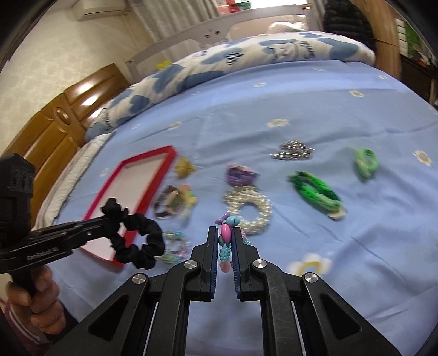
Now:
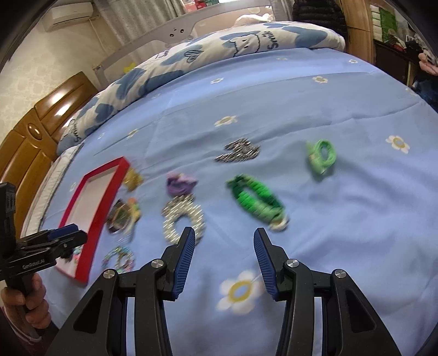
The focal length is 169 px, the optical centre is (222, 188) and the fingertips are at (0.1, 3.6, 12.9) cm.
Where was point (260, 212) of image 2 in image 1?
[323, 204]
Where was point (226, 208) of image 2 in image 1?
[290, 199]
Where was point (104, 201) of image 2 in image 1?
[152, 186]
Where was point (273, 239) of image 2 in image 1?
[332, 227]
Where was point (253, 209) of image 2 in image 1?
[317, 201]
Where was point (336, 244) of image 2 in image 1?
[381, 233]
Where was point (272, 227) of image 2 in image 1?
[330, 216]
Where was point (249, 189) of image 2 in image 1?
[310, 184]
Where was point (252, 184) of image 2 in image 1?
[312, 180]
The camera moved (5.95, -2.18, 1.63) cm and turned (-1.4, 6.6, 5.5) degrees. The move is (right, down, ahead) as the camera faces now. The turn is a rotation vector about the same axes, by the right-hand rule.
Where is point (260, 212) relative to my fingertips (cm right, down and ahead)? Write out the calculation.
In image 1: (323, 204)
Lens distortion: too large to triangulate
Depth by eye: about 16.9 cm
Right of the camera: about 3.8 cm
Down from the camera: about 2.6 cm
Offset = (right, down, depth) - fingertips = (3.8, 2.6, 16.9) - (0.1, 3.6, 12.9) = (3.7, -1.0, 4.0) cm
Is that point where the fingertips would close? no
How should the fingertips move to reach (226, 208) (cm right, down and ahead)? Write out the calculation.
In image 1: (290, 199)
Lens distortion: too large to triangulate
Depth by eye: about 20.0 cm
Right of the camera = (x - centre x) * depth / focal length = (226 - 222) * 20.0 / 169 = 0.5 cm
Down from the camera = (y - centre y) * depth / focal length = (208 - 188) * 20.0 / 169 = 2.4 cm
Offset = (right, down, depth) - fingertips = (0.5, 2.4, 20.0) - (0.1, 3.6, 12.9) = (0.4, -1.2, 7.1) cm
Is that point where the fingertips would close? no
